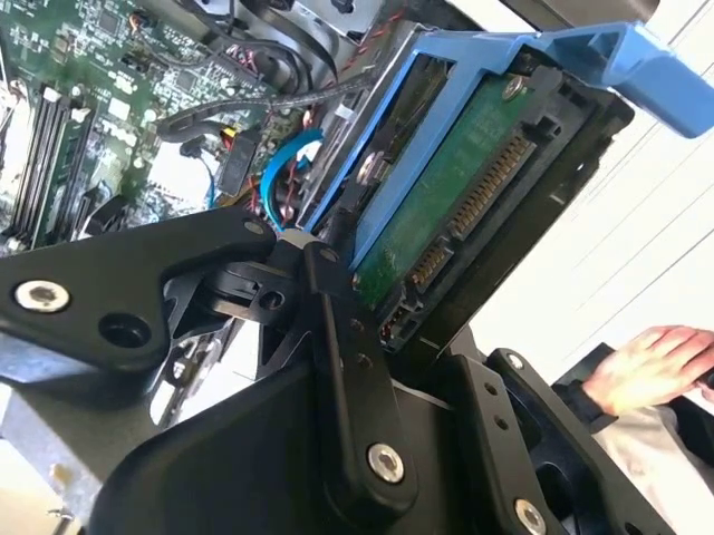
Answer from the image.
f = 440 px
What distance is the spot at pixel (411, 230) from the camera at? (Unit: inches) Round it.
5
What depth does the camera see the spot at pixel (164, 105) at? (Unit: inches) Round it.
13
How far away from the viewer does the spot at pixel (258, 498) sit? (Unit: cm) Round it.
6
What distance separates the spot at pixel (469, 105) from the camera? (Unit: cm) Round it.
12
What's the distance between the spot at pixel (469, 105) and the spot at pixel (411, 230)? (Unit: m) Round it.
0.04
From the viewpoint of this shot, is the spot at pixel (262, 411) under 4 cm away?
no
